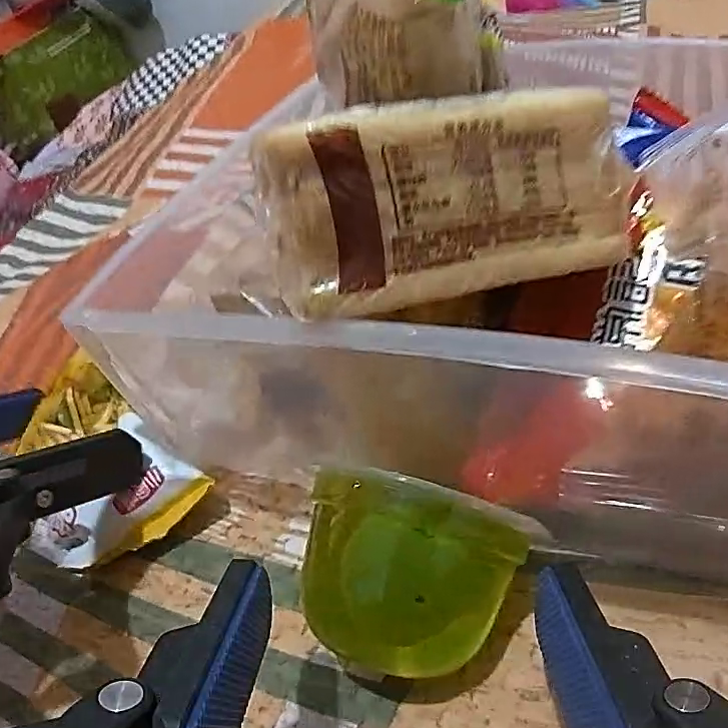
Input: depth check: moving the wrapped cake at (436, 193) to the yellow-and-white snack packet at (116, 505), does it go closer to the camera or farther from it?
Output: Farther
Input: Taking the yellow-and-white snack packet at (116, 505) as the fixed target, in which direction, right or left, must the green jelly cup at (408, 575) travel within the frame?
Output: Left
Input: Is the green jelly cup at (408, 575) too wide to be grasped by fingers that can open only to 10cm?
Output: No
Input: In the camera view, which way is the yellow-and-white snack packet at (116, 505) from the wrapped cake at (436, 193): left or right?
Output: Left
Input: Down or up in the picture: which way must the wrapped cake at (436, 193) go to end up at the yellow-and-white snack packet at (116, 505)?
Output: Down
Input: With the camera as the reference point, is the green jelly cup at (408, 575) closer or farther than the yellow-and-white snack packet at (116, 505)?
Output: Closer
